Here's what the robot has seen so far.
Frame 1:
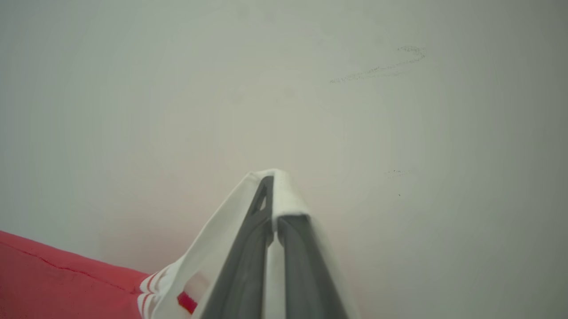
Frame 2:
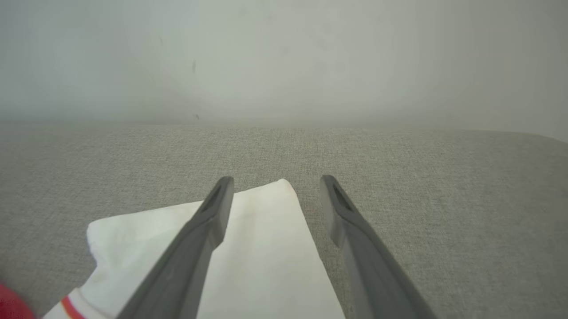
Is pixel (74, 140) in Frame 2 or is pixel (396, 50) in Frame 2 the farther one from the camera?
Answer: pixel (396, 50) in Frame 2
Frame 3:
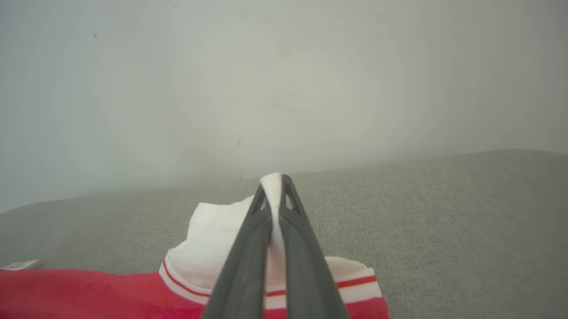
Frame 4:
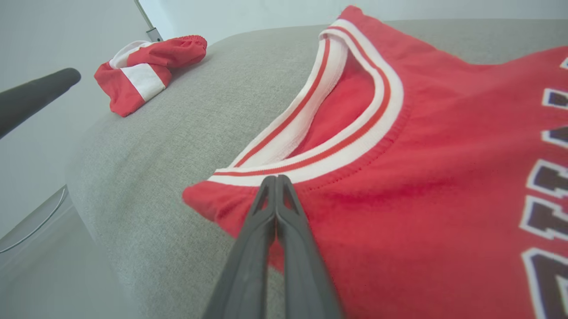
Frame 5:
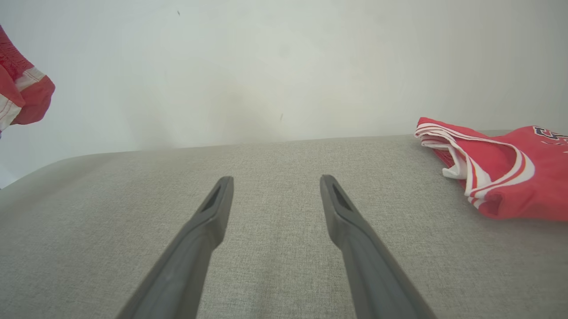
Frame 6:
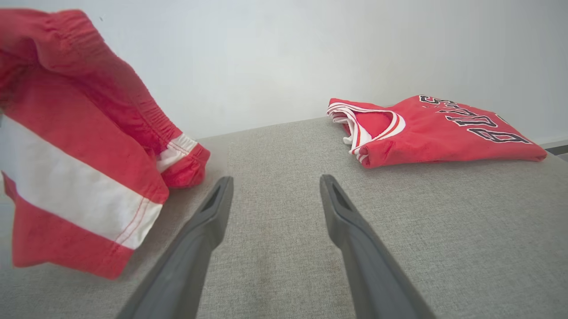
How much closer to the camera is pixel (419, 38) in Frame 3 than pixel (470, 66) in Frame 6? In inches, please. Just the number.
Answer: 7.9
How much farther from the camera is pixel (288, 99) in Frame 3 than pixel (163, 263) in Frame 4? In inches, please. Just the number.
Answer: 8.9
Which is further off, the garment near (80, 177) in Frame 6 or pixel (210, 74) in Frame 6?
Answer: pixel (210, 74) in Frame 6
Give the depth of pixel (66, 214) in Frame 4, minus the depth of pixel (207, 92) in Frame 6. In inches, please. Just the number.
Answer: 12.8
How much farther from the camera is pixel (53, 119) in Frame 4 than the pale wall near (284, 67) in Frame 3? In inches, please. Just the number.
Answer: 15.5
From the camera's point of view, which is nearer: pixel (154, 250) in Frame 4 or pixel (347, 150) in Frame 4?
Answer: pixel (347, 150) in Frame 4
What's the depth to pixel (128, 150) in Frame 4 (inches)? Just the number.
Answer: 10.5
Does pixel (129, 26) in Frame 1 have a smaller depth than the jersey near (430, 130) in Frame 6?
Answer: Nope
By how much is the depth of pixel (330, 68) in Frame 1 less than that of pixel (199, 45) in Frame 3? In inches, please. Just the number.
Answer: 2.8
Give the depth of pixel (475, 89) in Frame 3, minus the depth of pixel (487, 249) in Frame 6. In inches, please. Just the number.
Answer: 6.8
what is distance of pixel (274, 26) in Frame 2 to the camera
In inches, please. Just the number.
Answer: 10.0
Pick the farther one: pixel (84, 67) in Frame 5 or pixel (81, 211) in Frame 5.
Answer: pixel (84, 67) in Frame 5
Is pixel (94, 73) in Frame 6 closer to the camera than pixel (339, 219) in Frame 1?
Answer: Yep
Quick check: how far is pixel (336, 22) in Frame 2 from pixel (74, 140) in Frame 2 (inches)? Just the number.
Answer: 12.3
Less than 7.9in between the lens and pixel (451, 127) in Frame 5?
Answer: Nope
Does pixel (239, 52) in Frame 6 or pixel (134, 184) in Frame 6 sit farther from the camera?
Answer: pixel (239, 52) in Frame 6
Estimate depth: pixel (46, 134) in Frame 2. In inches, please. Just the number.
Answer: 8.9
